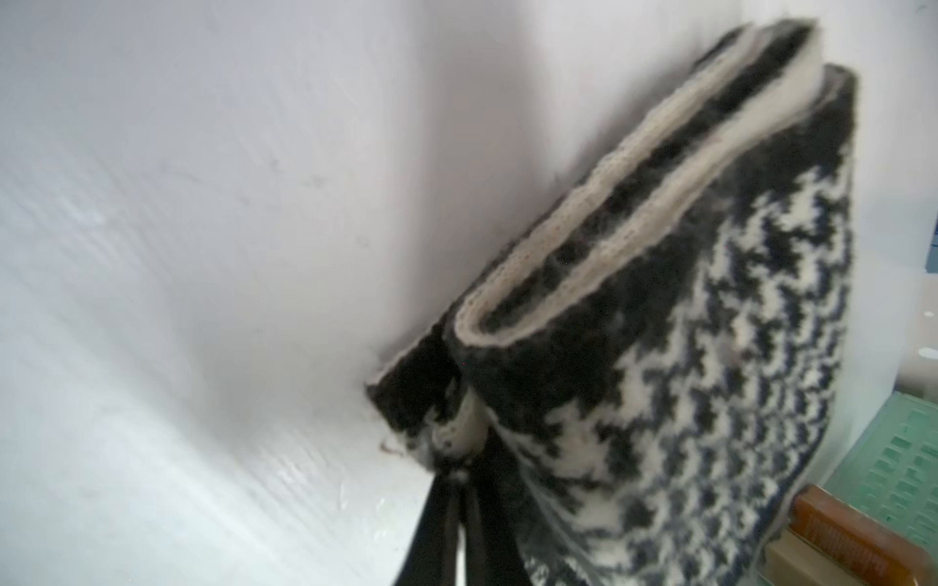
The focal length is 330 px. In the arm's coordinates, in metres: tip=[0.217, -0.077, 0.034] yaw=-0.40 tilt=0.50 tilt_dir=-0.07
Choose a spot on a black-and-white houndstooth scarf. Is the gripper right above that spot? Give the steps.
Black-and-white houndstooth scarf: pixel (672, 253)
Going straight down, the gripper lands at: (433, 420)
Offset right in the image ≈ 0.052 m
Offset up in the image ≈ 0.059 m
Image right, in the arm's axes = (cos(yaw), sin(yaw)) = (cos(-0.40), sin(-0.40)) = (0.921, -0.389)
Image up, in the arm's axes = (-sin(yaw), cos(yaw)) = (0.389, 0.921)
Move = offset right × image right + offset up × image up = 0.052 × (0.921, -0.389) + 0.059 × (0.389, 0.921) = (0.071, 0.034) m
Target = tip + move = (0.217, -0.077) + (0.071, 0.034) = (0.288, -0.043) m
Distance to move = √(0.071² + 0.034²) = 0.079 m
Lined up (within 0.02 m)? 0.079 ≥ 0.02, so no
